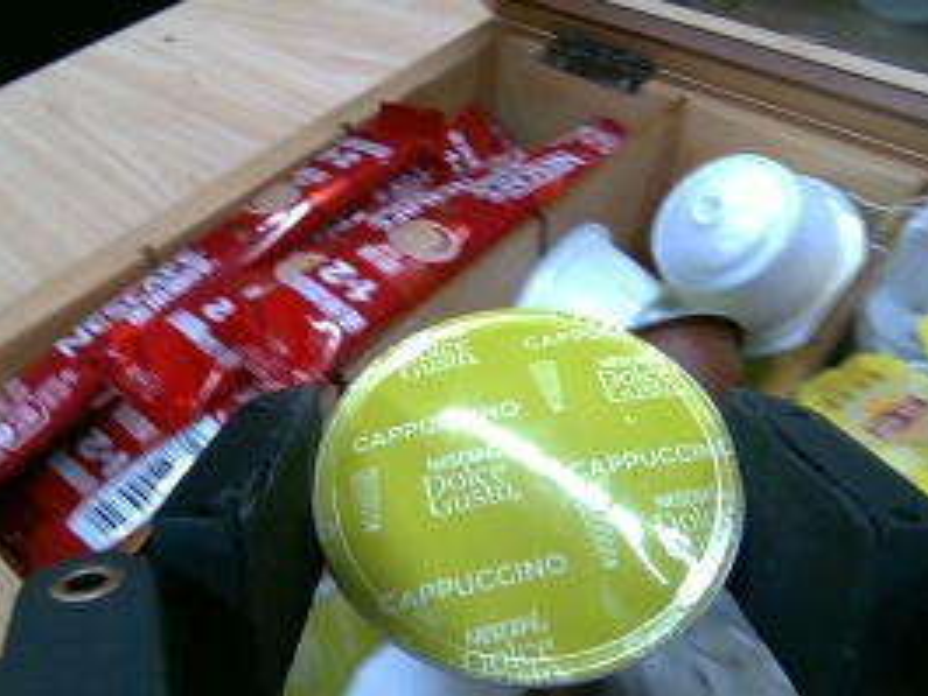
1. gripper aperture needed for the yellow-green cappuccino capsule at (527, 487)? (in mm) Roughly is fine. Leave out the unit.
47
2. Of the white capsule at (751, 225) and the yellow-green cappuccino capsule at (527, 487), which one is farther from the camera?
white capsule
